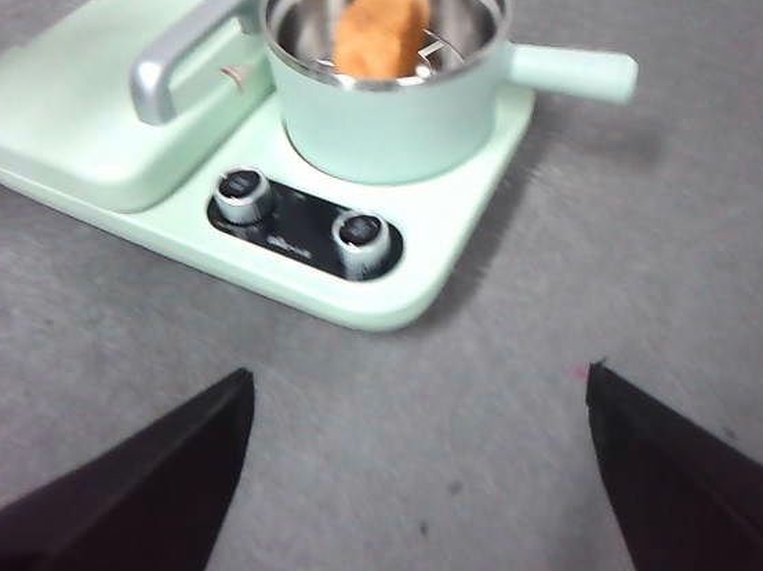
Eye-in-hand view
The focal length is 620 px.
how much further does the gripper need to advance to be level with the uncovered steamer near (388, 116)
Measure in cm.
26.2 cm or so.
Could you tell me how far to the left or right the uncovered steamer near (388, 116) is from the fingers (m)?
Around 0.018 m left.
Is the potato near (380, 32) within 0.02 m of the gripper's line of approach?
No.
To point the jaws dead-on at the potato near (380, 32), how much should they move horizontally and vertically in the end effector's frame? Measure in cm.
The gripper should go 2.4 cm left and 5.1 cm up.
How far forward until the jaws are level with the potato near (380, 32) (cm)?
30.1 cm.
